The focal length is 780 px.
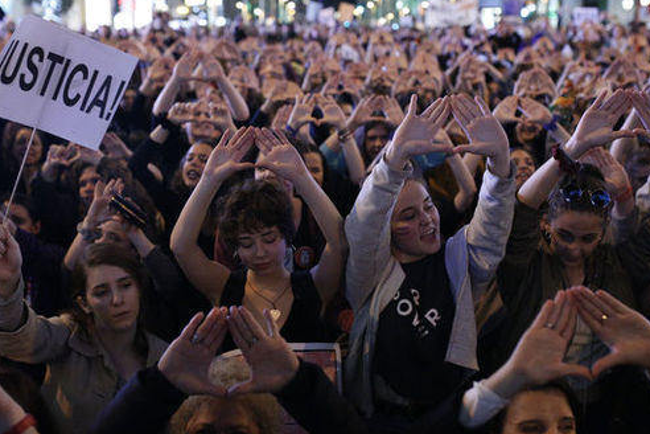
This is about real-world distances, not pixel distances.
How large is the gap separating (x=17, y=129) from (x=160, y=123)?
1390mm

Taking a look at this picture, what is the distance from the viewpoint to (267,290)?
316cm

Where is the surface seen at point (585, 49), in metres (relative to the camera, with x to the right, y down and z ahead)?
(4.70, -3.01, 14.16)

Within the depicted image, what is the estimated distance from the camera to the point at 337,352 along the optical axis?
9.46 ft

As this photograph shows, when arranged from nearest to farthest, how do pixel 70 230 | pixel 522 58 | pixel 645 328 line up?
pixel 645 328 → pixel 70 230 → pixel 522 58

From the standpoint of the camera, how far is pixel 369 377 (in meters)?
2.93

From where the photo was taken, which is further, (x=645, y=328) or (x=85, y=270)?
(x=85, y=270)

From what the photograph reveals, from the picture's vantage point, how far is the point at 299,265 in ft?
12.5

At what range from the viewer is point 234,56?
11292mm

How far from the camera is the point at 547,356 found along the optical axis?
2.01 m

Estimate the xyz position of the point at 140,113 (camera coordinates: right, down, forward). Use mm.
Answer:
(-1854, -1043, 7834)

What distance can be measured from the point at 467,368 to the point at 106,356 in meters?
1.33

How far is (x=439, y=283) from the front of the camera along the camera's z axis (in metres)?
3.00

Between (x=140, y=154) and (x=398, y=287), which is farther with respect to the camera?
(x=140, y=154)

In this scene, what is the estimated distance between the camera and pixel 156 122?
586cm

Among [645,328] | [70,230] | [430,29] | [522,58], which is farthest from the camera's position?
[430,29]

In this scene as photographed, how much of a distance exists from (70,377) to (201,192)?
903 mm

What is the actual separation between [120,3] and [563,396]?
1843 inches

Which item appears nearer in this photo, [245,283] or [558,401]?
[558,401]

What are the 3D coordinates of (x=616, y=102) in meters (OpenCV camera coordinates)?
(1.18, -0.46, 3.20)

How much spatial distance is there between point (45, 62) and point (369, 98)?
7.93 ft

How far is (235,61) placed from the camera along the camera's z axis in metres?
11.7

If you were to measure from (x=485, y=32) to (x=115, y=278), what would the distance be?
1587cm
